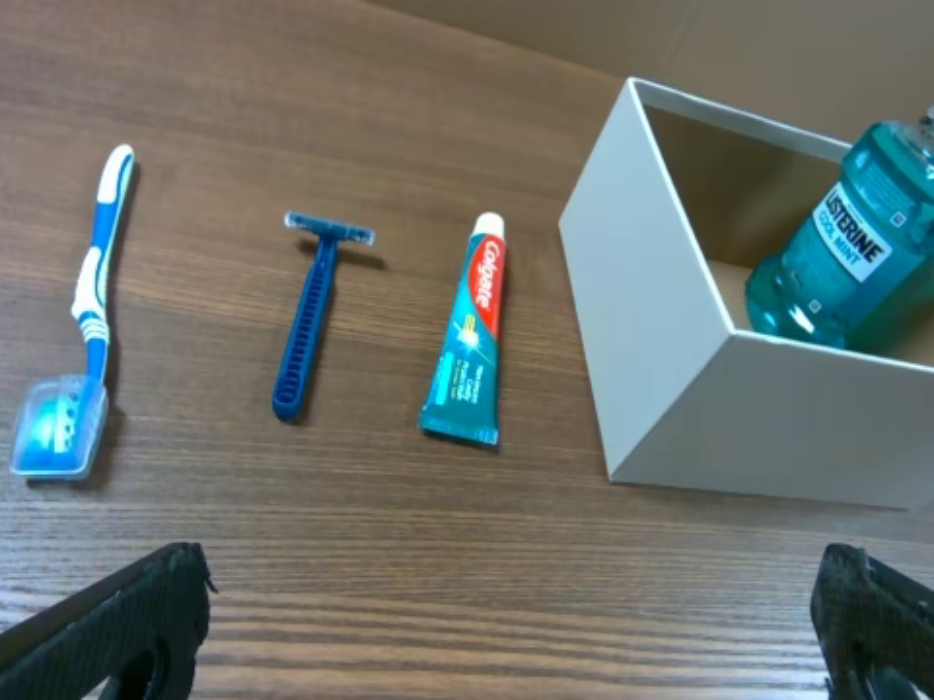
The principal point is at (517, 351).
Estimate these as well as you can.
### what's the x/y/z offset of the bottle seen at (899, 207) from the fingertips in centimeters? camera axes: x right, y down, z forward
(18.9, -10.5, 21.1)

